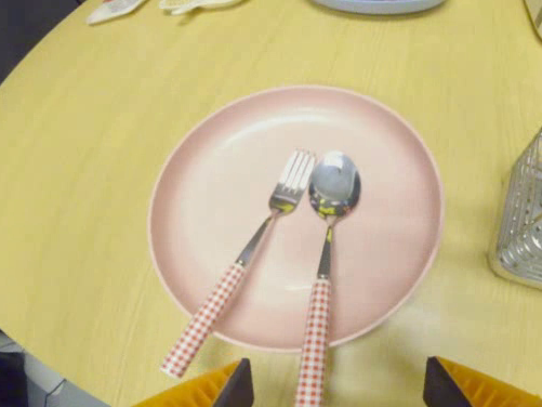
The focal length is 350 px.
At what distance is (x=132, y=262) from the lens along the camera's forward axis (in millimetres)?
263

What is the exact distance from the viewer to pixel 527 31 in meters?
0.296

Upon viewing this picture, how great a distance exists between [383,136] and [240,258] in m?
0.145

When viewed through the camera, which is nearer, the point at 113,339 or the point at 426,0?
the point at 113,339

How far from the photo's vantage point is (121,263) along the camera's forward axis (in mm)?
266

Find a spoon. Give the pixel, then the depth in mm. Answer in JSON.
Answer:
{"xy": [324, 273], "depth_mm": 209}

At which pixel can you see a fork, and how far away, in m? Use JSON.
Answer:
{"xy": [245, 257], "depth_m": 0.222}

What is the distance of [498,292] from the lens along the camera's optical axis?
0.188 metres

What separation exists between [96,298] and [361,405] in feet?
0.738

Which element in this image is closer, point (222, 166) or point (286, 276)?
point (286, 276)

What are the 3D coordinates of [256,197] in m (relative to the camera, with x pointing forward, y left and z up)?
(0.254, 0.010, 0.005)

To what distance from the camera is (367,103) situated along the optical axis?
0.254 meters

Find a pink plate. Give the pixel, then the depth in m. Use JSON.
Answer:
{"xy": [217, 175], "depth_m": 0.269}

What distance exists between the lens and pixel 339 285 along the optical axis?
21.3 cm

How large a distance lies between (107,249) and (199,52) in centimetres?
26.6

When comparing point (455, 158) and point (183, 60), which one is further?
point (183, 60)

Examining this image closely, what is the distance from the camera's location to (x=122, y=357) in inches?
9.15

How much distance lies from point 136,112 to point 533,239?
0.371 metres

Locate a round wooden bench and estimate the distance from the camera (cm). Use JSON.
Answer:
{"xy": [77, 143], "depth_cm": 34.8}

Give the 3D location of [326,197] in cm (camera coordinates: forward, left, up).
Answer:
(23.5, -3.7, 0.5)

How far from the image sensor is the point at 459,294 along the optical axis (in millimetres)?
195
